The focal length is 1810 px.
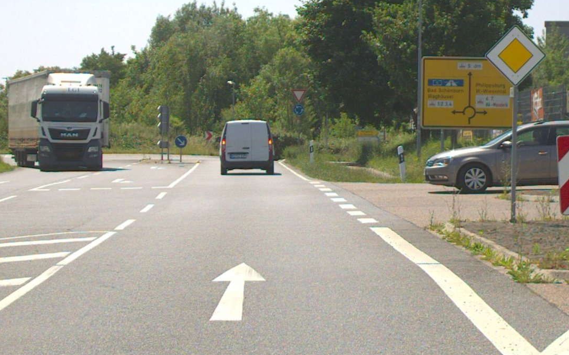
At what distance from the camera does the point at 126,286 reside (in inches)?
665

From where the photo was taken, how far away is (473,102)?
6090cm

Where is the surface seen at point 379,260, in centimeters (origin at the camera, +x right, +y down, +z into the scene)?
(102, 89, 1952)

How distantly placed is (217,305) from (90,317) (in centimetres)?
135

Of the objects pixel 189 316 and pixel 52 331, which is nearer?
pixel 52 331

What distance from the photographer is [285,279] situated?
17.3 metres

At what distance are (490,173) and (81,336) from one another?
79.2 ft

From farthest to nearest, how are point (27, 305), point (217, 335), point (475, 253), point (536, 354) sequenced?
1. point (475, 253)
2. point (27, 305)
3. point (217, 335)
4. point (536, 354)

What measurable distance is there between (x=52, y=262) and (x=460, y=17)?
50.8 m

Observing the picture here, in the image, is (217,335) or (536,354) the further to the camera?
(217,335)

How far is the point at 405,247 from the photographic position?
2167cm

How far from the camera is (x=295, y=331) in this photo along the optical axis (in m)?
13.4

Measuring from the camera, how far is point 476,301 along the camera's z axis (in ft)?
49.7

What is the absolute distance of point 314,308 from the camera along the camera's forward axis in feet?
48.7

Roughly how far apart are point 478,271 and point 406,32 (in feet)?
172

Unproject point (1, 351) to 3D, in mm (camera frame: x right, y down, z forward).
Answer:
(-1916, 1171, 12249)

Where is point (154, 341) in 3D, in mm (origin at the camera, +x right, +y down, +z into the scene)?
(-919, 1150, 12754)

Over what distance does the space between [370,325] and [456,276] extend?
3.80 m

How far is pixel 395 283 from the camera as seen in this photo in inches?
657

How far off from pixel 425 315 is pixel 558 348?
202cm

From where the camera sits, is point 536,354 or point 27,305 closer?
point 536,354

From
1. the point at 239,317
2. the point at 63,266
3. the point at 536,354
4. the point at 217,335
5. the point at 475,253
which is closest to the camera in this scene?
the point at 536,354

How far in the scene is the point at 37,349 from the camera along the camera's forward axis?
12418 millimetres
